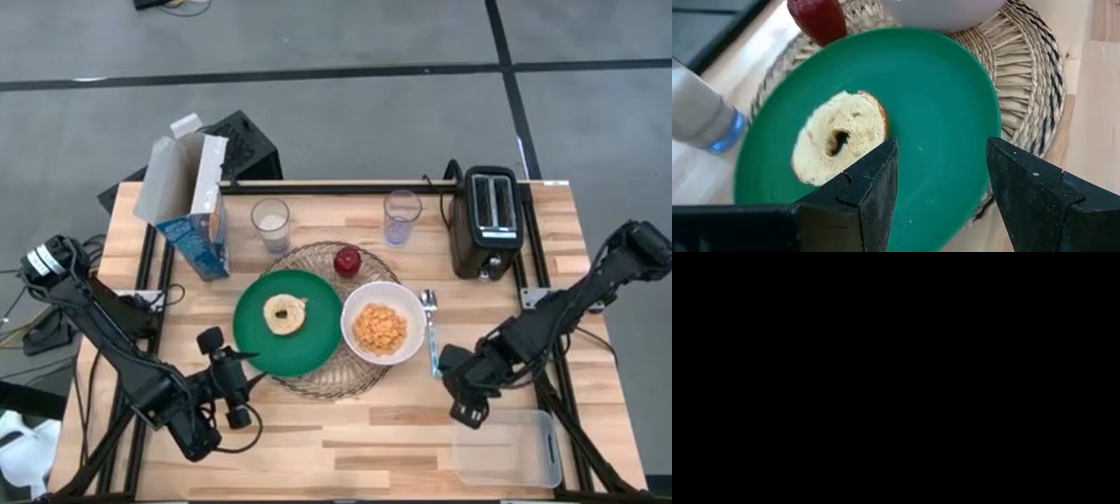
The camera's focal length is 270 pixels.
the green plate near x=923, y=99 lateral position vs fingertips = Left 4 mm.
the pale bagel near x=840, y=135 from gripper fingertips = 182 mm.
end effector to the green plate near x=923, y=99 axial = 175 mm.
